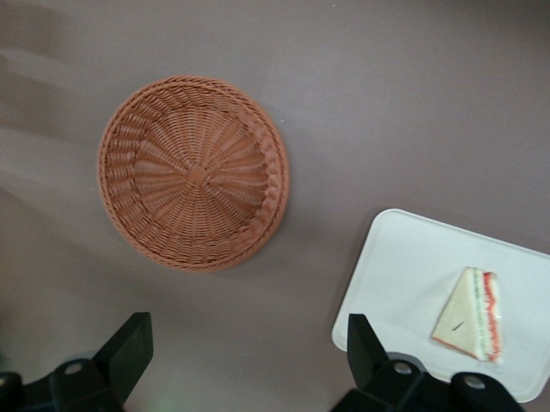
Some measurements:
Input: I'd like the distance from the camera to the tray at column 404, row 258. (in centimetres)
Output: Around 55.3 cm.
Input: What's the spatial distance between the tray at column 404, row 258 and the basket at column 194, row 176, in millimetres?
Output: Around 371 mm.
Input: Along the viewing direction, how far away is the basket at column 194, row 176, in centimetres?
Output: Around 54.1 cm.
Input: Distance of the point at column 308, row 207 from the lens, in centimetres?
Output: Around 54.9 cm.
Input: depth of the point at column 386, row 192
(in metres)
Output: Around 0.538 m.
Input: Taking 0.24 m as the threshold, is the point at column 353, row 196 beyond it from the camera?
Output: Yes.
